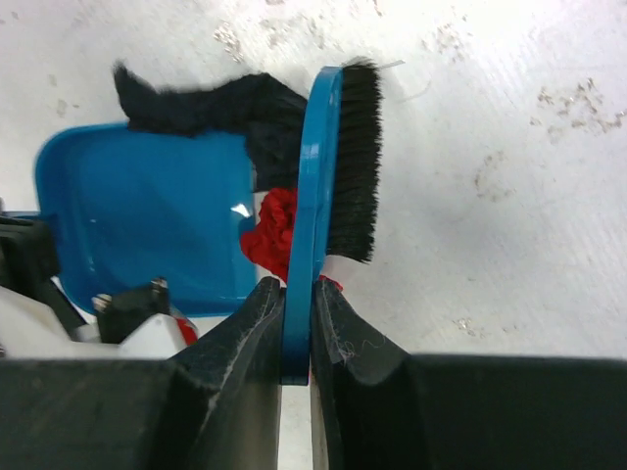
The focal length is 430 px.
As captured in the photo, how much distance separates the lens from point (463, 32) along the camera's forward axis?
0.636ft

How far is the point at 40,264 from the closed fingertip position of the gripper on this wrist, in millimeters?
95

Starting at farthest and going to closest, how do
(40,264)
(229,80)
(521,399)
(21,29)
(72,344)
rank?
(21,29) → (229,80) → (40,264) → (72,344) → (521,399)

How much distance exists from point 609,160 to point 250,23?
0.610 feet

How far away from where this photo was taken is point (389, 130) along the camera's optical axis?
218 millimetres

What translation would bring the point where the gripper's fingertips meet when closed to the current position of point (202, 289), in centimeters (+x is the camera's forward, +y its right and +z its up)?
(13.0, -6.7, -1.8)

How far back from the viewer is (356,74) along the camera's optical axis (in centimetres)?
20.7

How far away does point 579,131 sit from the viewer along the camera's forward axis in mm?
197

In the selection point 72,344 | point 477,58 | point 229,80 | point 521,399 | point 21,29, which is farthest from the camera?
point 21,29

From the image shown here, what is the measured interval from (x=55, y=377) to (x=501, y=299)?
0.242 metres

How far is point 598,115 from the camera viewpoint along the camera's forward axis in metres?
0.193

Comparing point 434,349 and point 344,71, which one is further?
point 434,349

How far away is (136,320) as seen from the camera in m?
0.134

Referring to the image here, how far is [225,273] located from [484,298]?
0.156 meters

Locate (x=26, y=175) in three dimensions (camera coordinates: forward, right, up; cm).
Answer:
(29.0, -20.0, 4.1)

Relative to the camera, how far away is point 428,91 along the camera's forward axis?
20.7cm

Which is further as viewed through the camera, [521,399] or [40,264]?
[40,264]

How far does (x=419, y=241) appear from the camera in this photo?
0.776 feet

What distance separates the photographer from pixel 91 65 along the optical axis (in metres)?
0.246

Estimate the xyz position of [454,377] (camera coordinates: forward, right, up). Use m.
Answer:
(0.032, 0.010, -0.011)

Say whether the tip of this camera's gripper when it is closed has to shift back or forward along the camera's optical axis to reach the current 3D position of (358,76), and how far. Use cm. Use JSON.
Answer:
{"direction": "forward", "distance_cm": 5.8}

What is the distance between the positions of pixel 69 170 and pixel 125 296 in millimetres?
168

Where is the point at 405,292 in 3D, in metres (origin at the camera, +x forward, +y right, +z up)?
(0.251, 0.054, -0.034)

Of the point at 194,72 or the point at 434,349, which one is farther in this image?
the point at 434,349

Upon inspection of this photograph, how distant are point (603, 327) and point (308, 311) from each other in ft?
0.643

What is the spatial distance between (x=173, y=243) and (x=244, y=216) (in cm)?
5.3

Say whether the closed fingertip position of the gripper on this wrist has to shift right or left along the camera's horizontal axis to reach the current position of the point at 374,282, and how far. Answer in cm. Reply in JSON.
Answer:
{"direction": "right", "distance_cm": 4.2}
